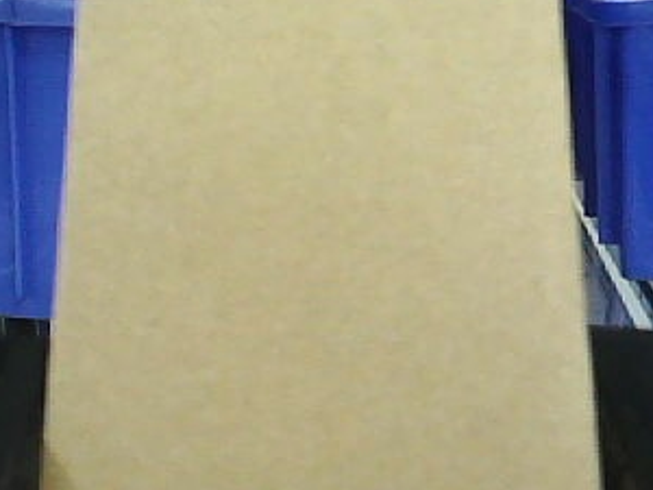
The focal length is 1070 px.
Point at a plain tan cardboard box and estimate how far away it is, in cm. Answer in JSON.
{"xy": [321, 458], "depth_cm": 8.6}
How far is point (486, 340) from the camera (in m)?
0.088
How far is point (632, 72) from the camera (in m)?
0.614
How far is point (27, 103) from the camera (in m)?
0.544
